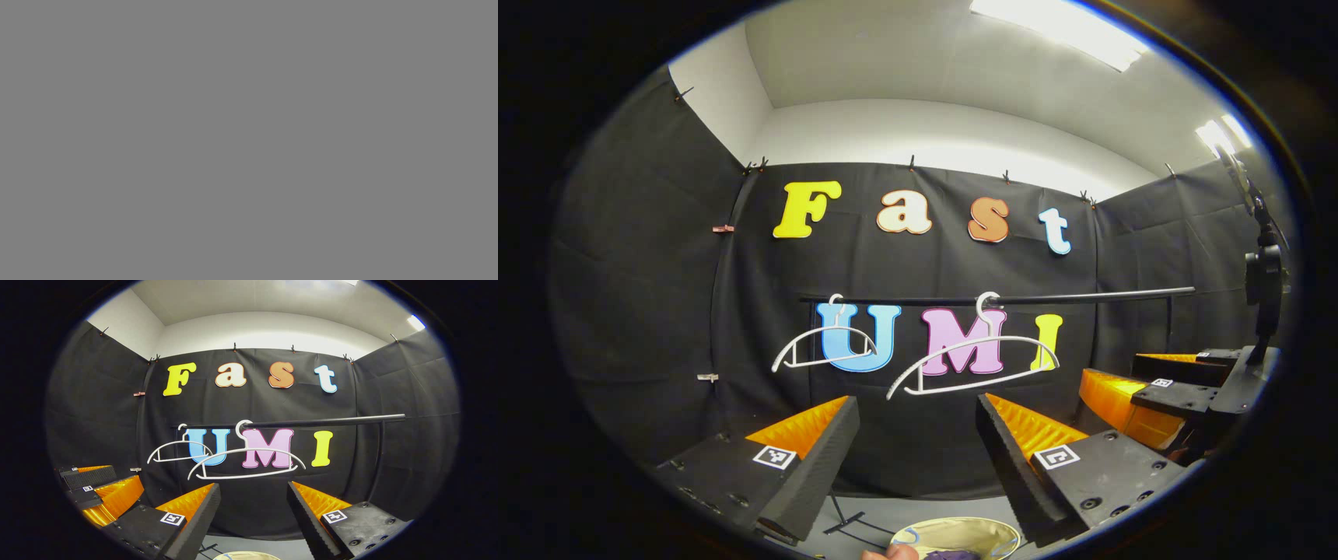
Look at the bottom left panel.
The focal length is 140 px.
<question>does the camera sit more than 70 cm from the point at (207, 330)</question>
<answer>yes</answer>
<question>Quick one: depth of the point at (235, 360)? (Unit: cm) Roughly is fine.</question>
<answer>around 102 cm</answer>
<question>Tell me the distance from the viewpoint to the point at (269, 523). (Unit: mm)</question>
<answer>around 821 mm</answer>
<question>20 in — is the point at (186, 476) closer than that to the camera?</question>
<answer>no</answer>
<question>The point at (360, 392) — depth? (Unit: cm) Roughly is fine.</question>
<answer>around 94 cm</answer>
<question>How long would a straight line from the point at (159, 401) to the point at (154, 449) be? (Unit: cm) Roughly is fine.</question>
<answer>around 43 cm</answer>
